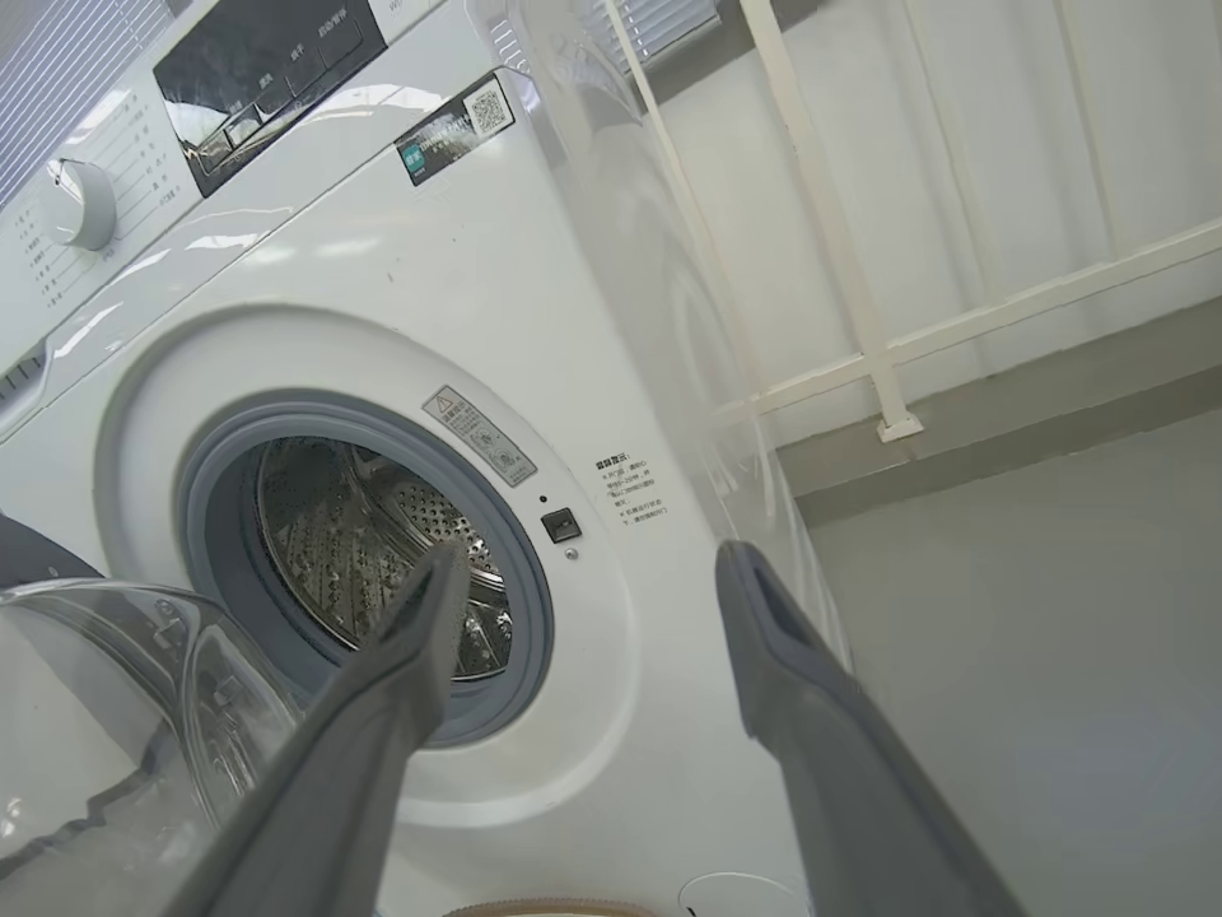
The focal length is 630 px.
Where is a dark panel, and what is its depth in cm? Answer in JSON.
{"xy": [267, 57], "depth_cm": 33.9}
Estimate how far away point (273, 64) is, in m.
0.339
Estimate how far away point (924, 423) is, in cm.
108.2
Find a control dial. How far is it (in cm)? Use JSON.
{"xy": [79, 205], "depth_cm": 38.8}
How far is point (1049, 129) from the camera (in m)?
0.869
